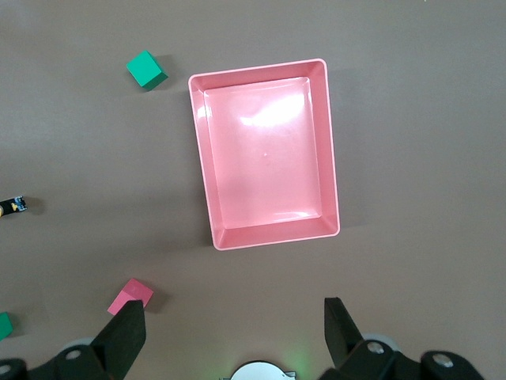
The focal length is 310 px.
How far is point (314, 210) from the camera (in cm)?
67.2
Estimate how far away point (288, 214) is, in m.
0.673
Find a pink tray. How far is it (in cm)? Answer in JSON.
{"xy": [264, 127], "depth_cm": 63.8}
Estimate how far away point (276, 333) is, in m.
0.728
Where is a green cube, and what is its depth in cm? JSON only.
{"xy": [148, 73], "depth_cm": 56.9}
